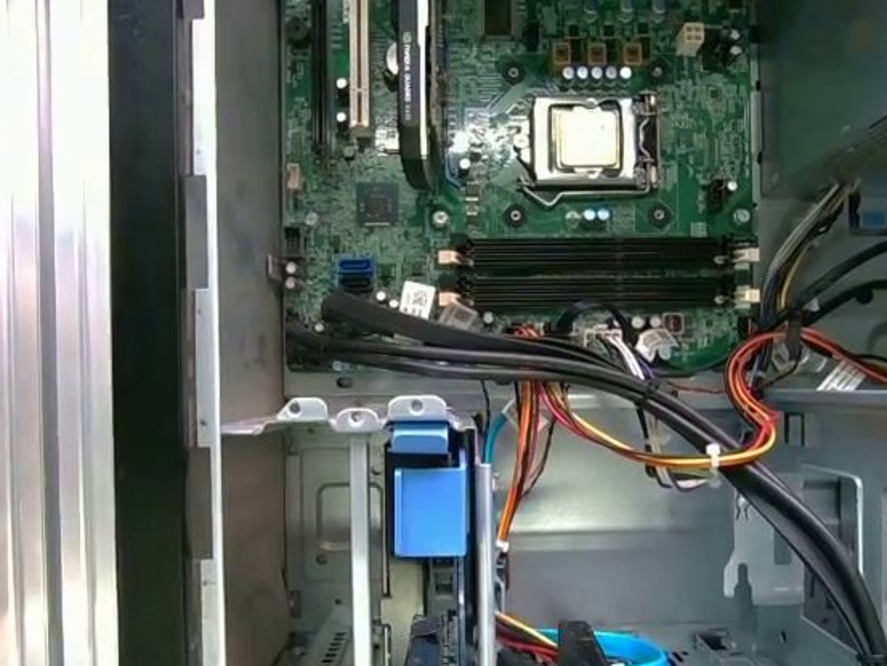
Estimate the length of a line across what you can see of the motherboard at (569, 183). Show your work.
Real size ≈ 24.3 cm
Edge pixels: (286, 183), (753, 183)
Size in pixels = 753 − 286 = 467 px
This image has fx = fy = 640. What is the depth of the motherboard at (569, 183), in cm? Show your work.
Distance = focal length × real size / size in pixels = 640 × 24.3 / 467 = 33.3 cm
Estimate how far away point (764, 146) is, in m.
0.336
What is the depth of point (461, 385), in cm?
30.2
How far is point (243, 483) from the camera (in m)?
0.270
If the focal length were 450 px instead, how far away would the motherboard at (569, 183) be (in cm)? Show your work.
Distance = focal length × real size / size in pixels = 450 × 24.3 / 467 = 23.4 cm
